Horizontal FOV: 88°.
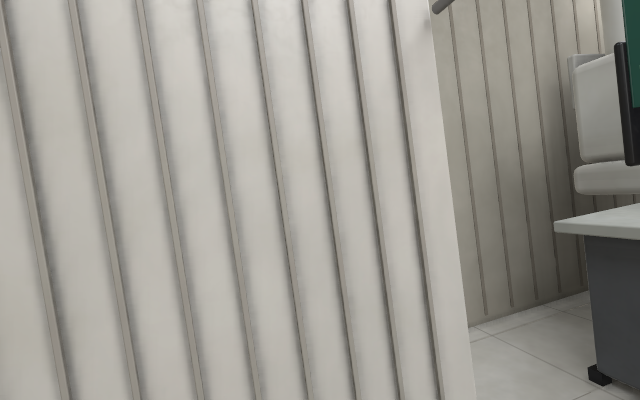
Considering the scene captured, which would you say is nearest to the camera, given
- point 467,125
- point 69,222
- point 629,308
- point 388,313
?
point 69,222

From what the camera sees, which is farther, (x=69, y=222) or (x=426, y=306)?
(x=426, y=306)

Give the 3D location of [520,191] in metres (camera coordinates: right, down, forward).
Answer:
(1.386, -0.059, 2.290)

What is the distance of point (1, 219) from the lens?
20.69 inches

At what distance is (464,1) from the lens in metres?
2.155

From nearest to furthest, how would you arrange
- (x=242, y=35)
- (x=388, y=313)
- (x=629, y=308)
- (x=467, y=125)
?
(x=242, y=35), (x=388, y=313), (x=629, y=308), (x=467, y=125)

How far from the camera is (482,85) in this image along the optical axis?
2196 mm

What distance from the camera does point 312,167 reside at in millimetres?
678

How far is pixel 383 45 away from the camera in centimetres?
72.6

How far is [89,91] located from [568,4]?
10.355ft

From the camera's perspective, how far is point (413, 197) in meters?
0.740

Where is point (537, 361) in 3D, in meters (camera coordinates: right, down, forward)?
(1.120, 0.832, 1.706)

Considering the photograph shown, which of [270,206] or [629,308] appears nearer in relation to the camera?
[270,206]

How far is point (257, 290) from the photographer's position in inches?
25.36

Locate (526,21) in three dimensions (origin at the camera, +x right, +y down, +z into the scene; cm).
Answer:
(144.0, -124.4, 231.0)

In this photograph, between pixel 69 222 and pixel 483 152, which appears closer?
pixel 69 222

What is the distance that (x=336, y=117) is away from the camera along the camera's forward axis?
27.30 inches

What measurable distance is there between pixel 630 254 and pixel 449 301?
1047mm

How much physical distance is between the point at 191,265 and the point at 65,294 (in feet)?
0.653

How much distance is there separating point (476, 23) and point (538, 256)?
1.650 m

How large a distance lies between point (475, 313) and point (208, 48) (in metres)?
2.239

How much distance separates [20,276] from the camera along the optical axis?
53.3 cm

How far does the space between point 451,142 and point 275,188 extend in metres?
1.772
